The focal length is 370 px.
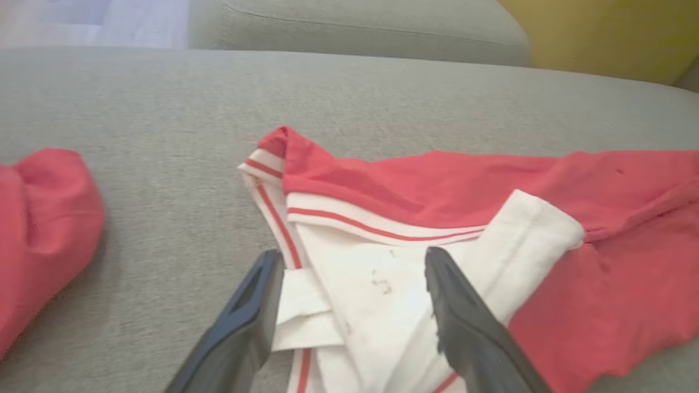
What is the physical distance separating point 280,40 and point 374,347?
0.468 meters

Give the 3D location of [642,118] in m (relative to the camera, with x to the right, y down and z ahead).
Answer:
(0.326, -0.087, 0.404)

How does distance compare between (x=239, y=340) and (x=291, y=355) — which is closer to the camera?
(x=239, y=340)

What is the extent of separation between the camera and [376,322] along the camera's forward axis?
0.154m

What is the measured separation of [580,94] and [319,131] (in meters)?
0.324

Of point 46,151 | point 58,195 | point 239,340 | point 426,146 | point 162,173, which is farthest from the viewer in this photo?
point 426,146

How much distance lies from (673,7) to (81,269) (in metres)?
0.841

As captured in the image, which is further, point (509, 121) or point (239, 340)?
point (509, 121)

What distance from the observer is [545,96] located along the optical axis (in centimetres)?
39.2

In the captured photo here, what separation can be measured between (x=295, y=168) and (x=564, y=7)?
67.8 centimetres

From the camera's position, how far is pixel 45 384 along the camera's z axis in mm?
134

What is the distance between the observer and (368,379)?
0.442ft

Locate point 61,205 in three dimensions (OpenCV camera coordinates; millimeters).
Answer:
(-123, 4, 154)

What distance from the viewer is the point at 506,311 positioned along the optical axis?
0.498 feet

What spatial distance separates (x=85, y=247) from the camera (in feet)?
0.503

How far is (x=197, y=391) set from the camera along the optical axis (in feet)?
0.201

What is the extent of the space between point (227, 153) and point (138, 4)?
3.980 feet

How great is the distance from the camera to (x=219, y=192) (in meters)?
0.214

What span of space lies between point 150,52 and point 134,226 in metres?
0.201

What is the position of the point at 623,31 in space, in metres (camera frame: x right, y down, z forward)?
(0.452, -0.274, 0.607)

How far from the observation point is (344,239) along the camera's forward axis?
185 mm

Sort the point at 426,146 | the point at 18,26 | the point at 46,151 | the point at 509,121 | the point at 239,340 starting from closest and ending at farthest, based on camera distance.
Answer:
the point at 239,340 < the point at 46,151 < the point at 426,146 < the point at 509,121 < the point at 18,26

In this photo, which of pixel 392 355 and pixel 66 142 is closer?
pixel 392 355
